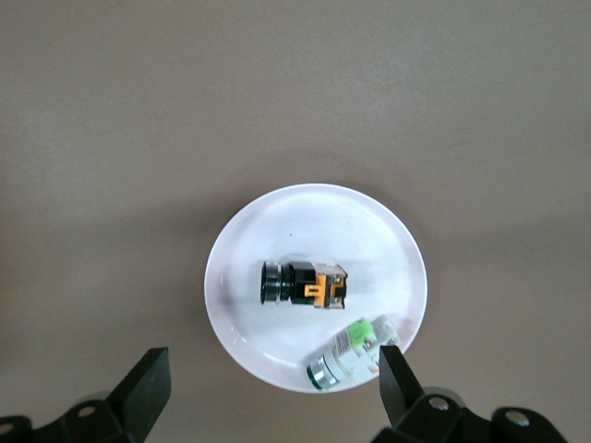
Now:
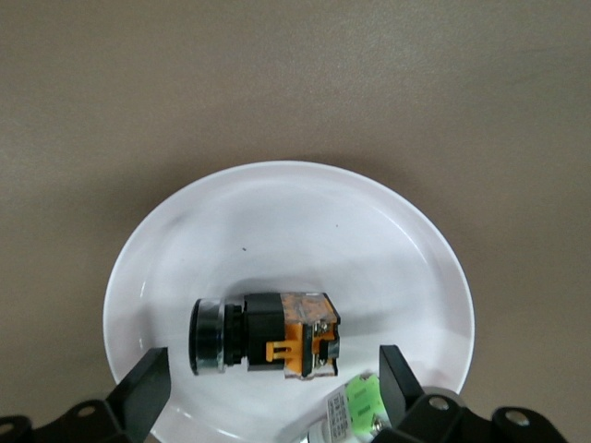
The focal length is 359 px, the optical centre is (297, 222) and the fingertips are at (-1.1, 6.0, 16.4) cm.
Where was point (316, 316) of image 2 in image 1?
[334, 272]
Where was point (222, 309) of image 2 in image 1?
[279, 268]
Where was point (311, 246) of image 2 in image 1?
[331, 235]
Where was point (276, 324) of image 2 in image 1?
[310, 276]
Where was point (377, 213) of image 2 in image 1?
[372, 217]
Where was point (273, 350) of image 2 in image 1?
[309, 290]
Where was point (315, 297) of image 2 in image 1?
[332, 266]
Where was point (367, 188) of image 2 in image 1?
[367, 202]
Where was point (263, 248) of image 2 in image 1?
[302, 235]
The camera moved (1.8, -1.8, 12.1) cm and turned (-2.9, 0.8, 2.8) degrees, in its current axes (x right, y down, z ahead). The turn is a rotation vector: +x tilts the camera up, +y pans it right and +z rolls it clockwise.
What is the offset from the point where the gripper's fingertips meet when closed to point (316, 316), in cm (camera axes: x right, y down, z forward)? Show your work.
Same point in image 1: (334, 272)
Lens distortion: small
With the camera's turn undone = (334, 272) rotated by (2.9, -0.8, -2.8) degrees = (331, 252)
Disparity in y = 252 - 316 = -64 px
Pixels from centre = 252 - 222 = 30 px
Depth = (focal length * move down - pixels from centre * move ahead) / disparity = (359 * (-1.8) - 30 * 12.1) / (-64) = (-646.2 - 363) / (-64) = -1009.2 / (-64) = 15.8 cm
Right of the camera = (x - centre x) * depth / focal length = (316 - 297) * 15.8 / 359 = 0.8 cm
Down from the camera = (y - centre y) * depth / focal length = (316 - 222) * 15.8 / 359 = 4.1 cm
From the fingertips = (right, down, depth) - fingertips = (0.8, 4.1, 15.8) - (-1.1, 6.0, 16.4) = (1.9, -1.9, -0.6) cm
Would the fingertips close on that exact spot? no
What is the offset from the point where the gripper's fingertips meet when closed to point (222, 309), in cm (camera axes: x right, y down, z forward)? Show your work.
Same point in image 1: (279, 268)
Lens distortion: small
With the camera's turn undone = (279, 268) rotated by (2.9, -0.8, -2.8) degrees = (276, 251)
Disparity in y = 251 - 309 = -58 px
Pixels from centre = 251 - 222 = 29 px
Depth = (focal length * move down - pixels from centre * move ahead) / disparity = (359 * (-1.8) - 29 * 12.1) / (-58) = (-646.2 - 350.9) / (-58) = -997.1 / (-58) = 17.2 cm
Right of the camera = (x - centre x) * depth / focal length = (222 - 297) * 17.2 / 359 = -3.6 cm
Down from the camera = (y - centre y) * depth / focal length = (309 - 222) * 17.2 / 359 = 4.2 cm
From the fingertips = (right, down, depth) - fingertips = (-3.6, 4.2, 17.2) - (-1.1, 6.0, 16.4) = (-2.5, -1.8, 0.8) cm
Would the fingertips close on that exact spot? maybe
